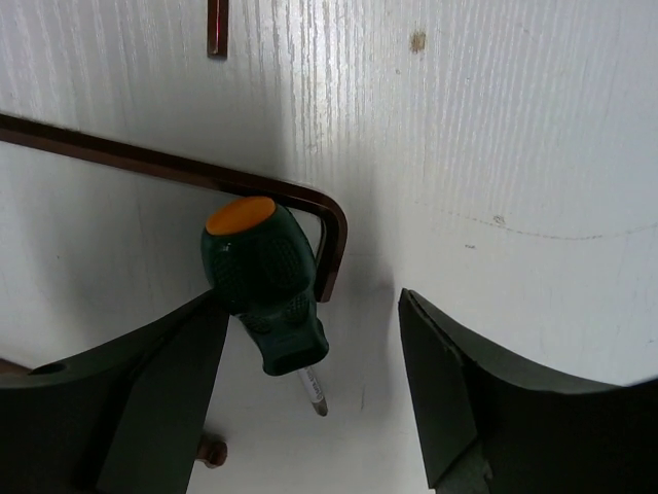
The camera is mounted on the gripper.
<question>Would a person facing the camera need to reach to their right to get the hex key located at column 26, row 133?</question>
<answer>yes</answer>
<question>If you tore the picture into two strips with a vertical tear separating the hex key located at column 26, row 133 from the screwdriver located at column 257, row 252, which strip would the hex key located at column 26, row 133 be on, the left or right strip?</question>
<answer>left</answer>
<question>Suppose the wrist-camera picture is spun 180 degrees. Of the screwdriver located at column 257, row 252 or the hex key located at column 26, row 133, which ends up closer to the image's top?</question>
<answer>the screwdriver</answer>
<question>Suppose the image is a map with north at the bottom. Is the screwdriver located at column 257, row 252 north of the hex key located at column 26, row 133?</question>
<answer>yes</answer>
